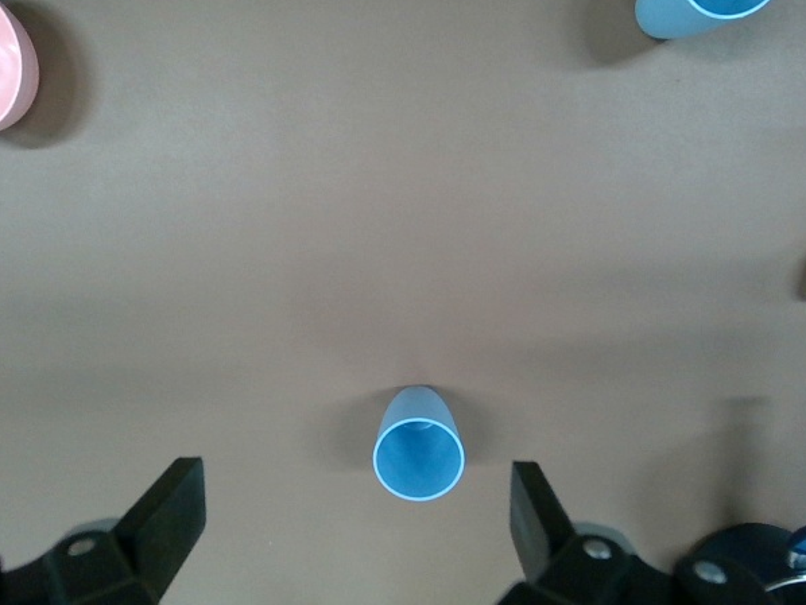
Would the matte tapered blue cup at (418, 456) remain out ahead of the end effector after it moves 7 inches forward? Yes.
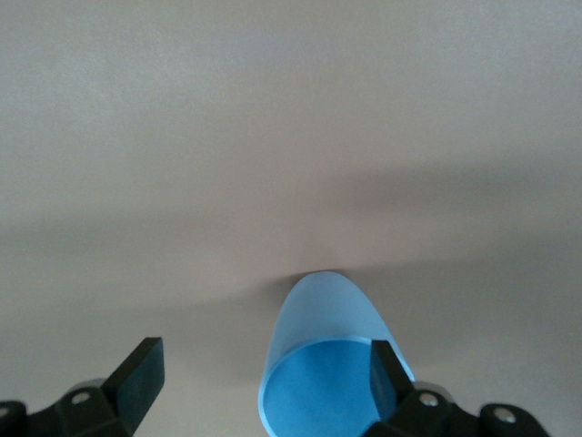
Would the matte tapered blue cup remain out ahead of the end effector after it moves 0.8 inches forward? Yes.
